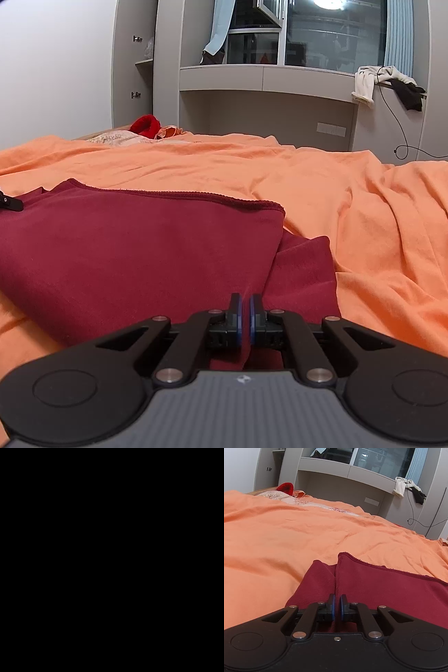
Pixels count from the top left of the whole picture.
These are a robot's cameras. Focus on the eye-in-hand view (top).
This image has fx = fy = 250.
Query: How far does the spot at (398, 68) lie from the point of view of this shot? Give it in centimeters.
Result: 145.4 cm
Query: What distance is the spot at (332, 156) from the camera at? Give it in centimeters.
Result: 59.2 cm
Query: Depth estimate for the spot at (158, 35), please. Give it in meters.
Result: 1.744 m
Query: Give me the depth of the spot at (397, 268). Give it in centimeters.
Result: 25.3 cm
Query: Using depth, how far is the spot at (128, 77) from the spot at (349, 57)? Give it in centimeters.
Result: 213.8 cm
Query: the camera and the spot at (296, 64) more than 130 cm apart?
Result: yes
